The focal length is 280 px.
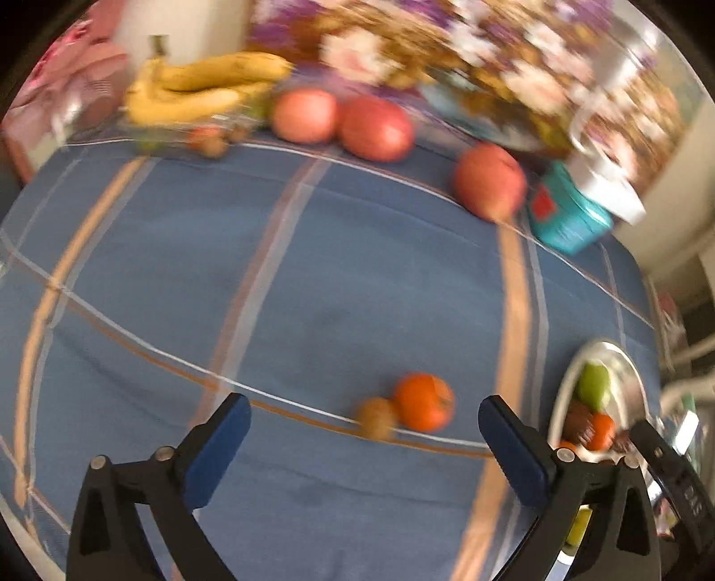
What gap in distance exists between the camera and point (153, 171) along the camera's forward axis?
0.196 meters

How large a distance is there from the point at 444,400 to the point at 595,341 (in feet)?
0.576

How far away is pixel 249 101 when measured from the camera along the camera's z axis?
193 mm

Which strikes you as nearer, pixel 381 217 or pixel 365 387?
pixel 365 387

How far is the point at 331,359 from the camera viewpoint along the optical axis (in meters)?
0.170

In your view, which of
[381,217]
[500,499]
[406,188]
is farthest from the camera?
[406,188]

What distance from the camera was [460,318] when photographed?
195 mm

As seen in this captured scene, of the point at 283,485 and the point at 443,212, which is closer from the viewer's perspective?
the point at 283,485

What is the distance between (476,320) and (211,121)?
0.936ft

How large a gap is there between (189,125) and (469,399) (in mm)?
332

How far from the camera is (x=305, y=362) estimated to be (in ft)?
0.544

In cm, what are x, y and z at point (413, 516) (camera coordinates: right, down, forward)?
(3.4, 13.1, 14.0)

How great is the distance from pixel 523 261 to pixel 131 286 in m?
0.347

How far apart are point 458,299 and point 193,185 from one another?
253 mm

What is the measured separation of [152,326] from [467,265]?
247 millimetres

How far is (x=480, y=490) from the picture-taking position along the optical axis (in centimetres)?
15.3

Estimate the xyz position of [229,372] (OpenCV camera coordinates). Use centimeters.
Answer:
(-8.2, 3.6, 15.3)

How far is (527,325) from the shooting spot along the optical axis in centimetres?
20.3

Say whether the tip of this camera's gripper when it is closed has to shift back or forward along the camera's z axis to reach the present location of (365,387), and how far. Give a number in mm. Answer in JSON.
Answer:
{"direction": "forward", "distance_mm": 37}

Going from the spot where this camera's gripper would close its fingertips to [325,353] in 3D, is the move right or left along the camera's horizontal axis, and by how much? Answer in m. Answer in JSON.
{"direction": "left", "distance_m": 0.023}

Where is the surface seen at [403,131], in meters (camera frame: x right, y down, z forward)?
(0.039, -0.174, 0.217)

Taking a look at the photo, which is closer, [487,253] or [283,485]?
[283,485]

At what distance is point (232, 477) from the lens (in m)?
0.130

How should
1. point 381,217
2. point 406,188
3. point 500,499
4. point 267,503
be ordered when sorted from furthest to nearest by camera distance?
point 406,188 → point 381,217 → point 500,499 → point 267,503

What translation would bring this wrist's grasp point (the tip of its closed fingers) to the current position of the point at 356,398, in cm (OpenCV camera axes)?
(-0.3, 1.7, 3.3)

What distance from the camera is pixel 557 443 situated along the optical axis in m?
0.144

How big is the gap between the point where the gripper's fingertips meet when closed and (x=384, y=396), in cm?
4.3
